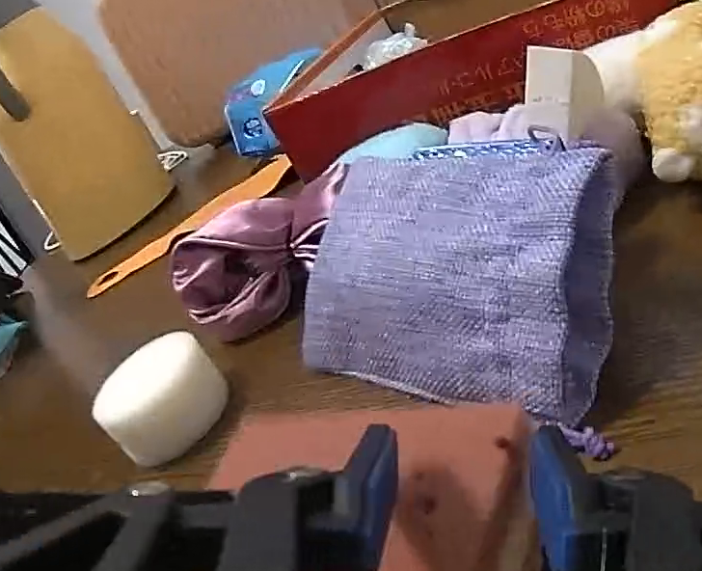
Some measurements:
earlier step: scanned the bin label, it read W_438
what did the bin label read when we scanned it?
The bin label read W_438.
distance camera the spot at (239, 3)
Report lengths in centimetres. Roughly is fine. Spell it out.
sixty-nine centimetres
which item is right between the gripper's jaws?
a reddish-pink block
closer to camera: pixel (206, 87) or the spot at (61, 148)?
the spot at (61, 148)
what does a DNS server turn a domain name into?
an IP address
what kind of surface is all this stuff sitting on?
a dark brown wooden tabletop
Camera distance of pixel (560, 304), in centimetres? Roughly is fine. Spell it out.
nineteen centimetres
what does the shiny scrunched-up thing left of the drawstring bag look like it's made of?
satin-like fabric
